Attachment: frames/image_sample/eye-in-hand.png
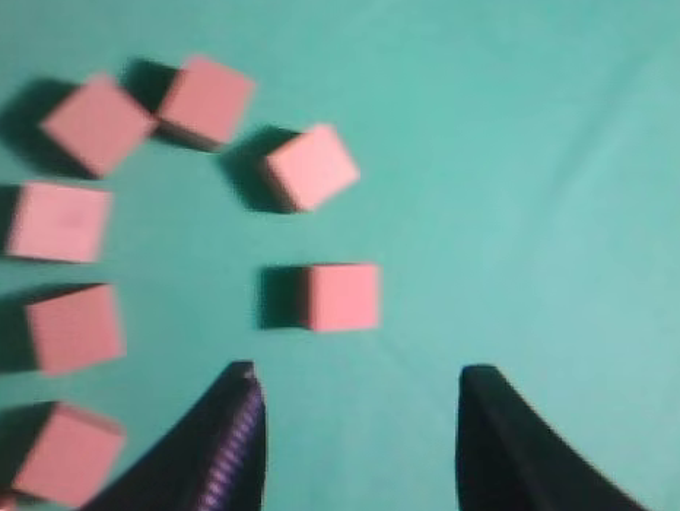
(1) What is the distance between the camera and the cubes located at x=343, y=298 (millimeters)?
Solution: 340 millimetres
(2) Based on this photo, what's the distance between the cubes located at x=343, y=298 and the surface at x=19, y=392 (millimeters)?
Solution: 143 millimetres
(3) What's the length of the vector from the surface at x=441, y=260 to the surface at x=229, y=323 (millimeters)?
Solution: 112 millimetres
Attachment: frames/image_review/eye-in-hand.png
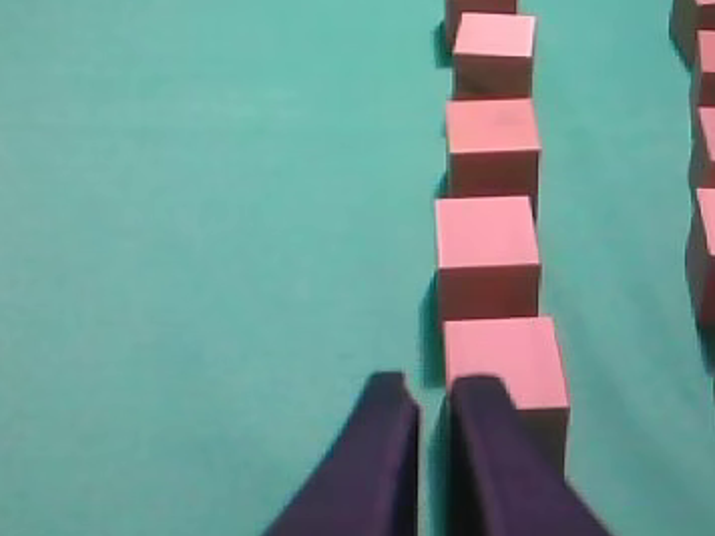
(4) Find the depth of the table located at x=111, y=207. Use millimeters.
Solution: 338 millimetres
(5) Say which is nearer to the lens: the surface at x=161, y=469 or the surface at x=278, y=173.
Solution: the surface at x=161, y=469
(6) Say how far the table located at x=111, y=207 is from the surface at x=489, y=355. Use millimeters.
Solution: 154 millimetres
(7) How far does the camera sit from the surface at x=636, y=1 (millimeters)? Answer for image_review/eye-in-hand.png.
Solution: 410 millimetres
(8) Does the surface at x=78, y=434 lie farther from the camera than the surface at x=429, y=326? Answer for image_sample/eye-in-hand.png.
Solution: no
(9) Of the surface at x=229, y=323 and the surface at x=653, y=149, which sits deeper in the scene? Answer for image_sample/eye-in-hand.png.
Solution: the surface at x=653, y=149
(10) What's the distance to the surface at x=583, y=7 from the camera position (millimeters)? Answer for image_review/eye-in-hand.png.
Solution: 409 millimetres
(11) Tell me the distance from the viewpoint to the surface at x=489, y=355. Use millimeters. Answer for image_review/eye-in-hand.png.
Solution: 245 millimetres
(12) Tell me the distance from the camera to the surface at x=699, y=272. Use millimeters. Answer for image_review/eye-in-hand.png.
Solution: 282 millimetres
